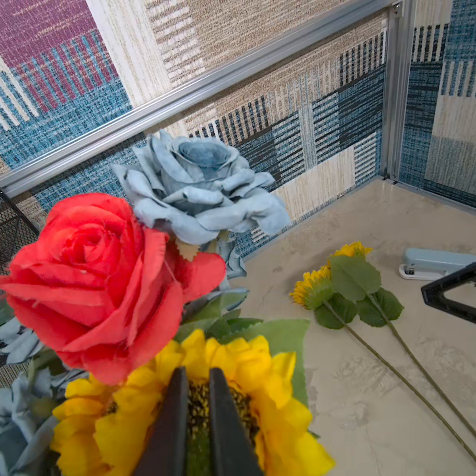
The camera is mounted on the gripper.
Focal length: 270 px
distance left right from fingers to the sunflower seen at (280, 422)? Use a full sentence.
The side offset from the fingertips to the sunflower seen at (280, 422) works out to 2.5 cm right.
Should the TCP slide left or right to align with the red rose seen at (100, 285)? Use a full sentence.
Horizontally, the red rose seen at (100, 285) is offset from the gripper to the left.
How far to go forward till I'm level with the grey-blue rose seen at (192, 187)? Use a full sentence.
In the gripper's forward direction, the gap from the tips to the grey-blue rose seen at (192, 187) measures 5.2 cm.
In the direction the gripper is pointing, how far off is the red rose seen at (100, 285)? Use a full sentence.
In the gripper's forward direction, the gap from the tips to the red rose seen at (100, 285) measures 1.6 cm.
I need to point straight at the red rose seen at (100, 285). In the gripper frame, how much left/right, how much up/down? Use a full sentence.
In the gripper's frame, pointing the fingers straight at the red rose seen at (100, 285) calls for a shift of 3.8 cm left and 2.8 cm up.
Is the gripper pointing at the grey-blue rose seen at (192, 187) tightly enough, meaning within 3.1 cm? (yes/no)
no
